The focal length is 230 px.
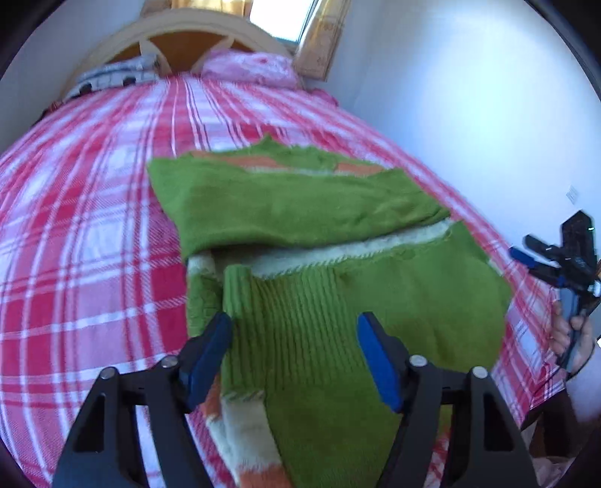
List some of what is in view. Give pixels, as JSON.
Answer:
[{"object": "plaid bedspread", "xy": [83, 233]}]

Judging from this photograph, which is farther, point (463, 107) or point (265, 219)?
point (463, 107)

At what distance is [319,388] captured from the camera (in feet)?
0.379

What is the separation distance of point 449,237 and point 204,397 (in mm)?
345

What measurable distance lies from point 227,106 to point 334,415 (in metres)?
0.674

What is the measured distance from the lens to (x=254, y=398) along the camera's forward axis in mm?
101

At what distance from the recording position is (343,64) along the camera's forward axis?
4.941 ft

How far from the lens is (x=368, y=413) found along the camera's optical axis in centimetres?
10.8

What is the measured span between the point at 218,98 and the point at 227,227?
0.650 m

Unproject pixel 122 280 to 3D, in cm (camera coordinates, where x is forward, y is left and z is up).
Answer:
(13.3, 12.3, -1.6)

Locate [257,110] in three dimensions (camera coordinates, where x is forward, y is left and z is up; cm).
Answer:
(52.2, 9.6, 39.5)

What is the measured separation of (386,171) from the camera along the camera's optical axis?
1.233 ft

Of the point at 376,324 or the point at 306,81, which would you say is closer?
the point at 376,324

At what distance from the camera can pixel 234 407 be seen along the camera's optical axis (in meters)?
0.094

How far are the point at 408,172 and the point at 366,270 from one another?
444 millimetres

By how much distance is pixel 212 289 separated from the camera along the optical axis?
13.4cm

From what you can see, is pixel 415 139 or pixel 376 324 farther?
pixel 415 139

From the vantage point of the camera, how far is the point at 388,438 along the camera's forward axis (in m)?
0.097
